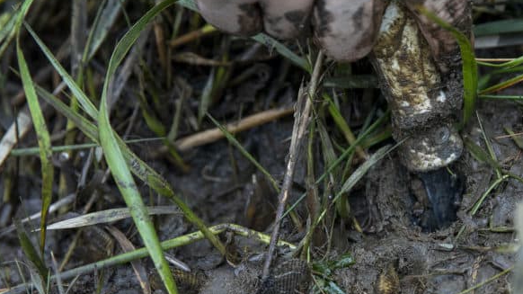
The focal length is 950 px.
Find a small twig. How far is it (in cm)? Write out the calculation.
Location: (294, 154)
Edges: (263, 276), (321, 51)
Span in the image = √((321 − 263)² + (276 − 51)²) = 232 px
Physical span ≈ 7.3 cm
Depth = focal length × physical span ÷ span in the image = 950 × 7.3 ÷ 232 = 29.9 cm
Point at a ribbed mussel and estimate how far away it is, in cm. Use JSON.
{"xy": [282, 292], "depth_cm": 28.7}
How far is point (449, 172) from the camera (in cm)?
31.1
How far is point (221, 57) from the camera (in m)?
0.361
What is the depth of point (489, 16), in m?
0.344
